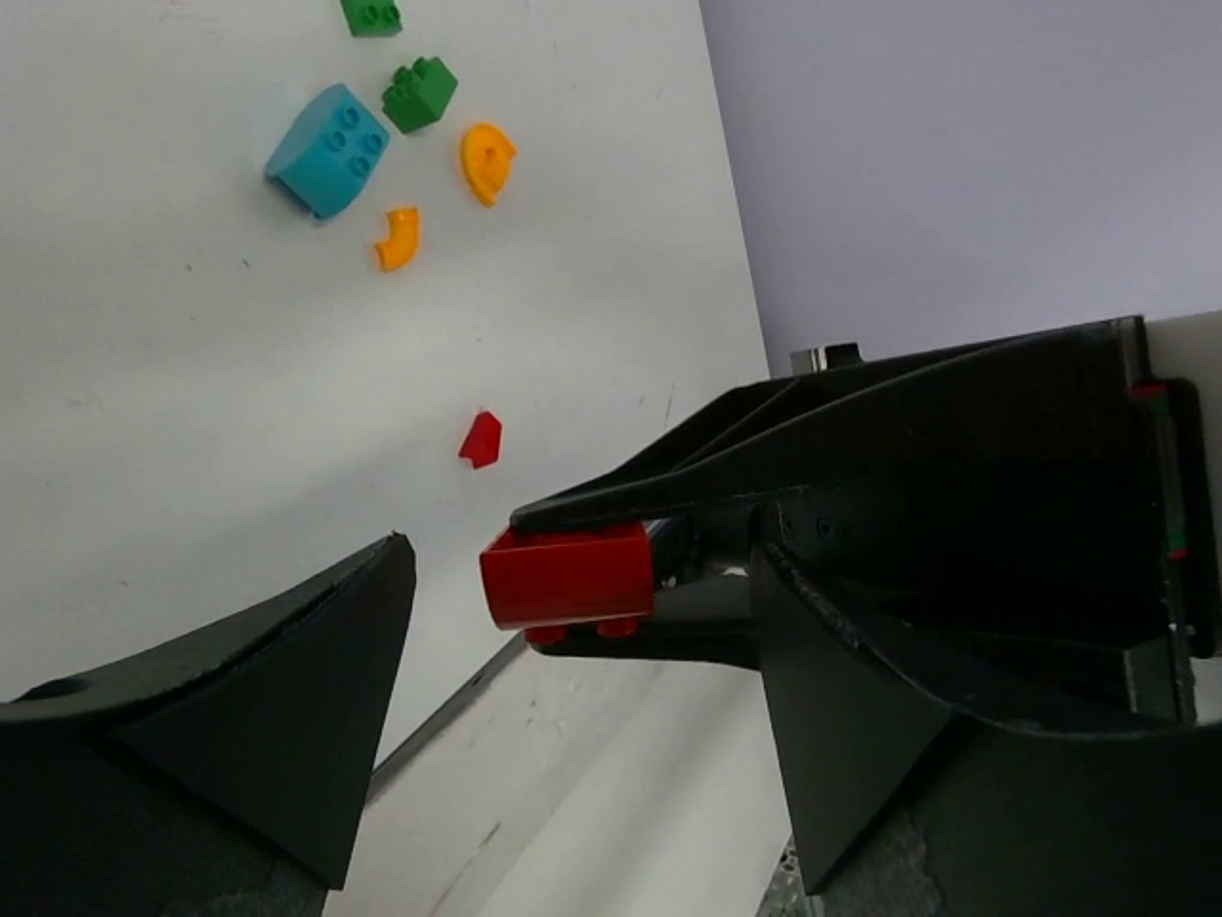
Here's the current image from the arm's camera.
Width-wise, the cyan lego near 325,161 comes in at 0.045 m.
